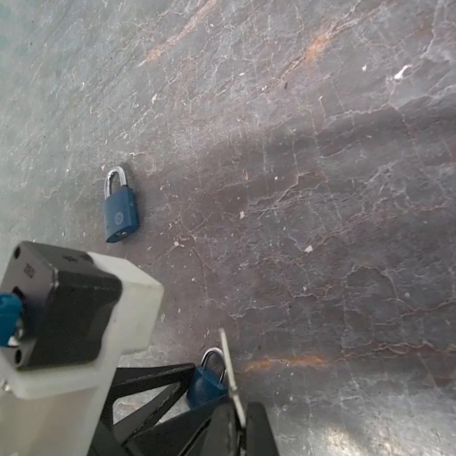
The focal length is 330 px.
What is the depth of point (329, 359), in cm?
17.2
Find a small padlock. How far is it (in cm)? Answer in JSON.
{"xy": [120, 214], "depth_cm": 27.8}
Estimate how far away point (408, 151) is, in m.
0.158
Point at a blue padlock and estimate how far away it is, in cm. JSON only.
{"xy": [208, 387], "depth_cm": 20.8}
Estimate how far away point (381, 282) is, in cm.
16.0
